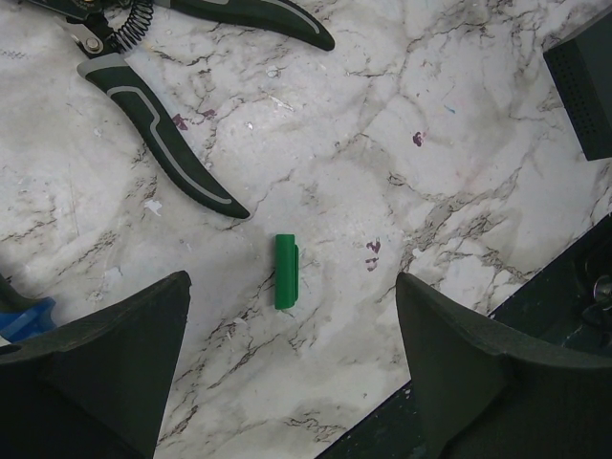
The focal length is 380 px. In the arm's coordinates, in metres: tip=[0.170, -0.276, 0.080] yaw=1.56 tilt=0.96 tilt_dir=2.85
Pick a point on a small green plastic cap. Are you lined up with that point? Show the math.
Small green plastic cap: pixel (288, 252)
Going straight down, the gripper lands at: (252, 271)
Gap right in the image ≈ 0.018 m
Gap up in the image ≈ 0.011 m
Image right, in the arm's axes = (cos(yaw), sin(yaw)) = (cos(1.56), sin(1.56)) = (0.011, 1.000)
Image up, in the arm's axes = (-sin(yaw), cos(yaw)) = (-1.000, 0.011)
Move = gap right × image right + gap up × image up = 0.018 × (0.011, 1.000) + 0.011 × (-1.000, 0.011) = (-0.011, 0.018) m
Goal = tip + move = (0.170, -0.276) + (-0.011, 0.018) = (0.159, -0.258) m
Length of the move = √((-0.011)² + 0.018²) = 0.021 m
Lined up (within 0.02 m)? 0.021 ≥ 0.02, so no
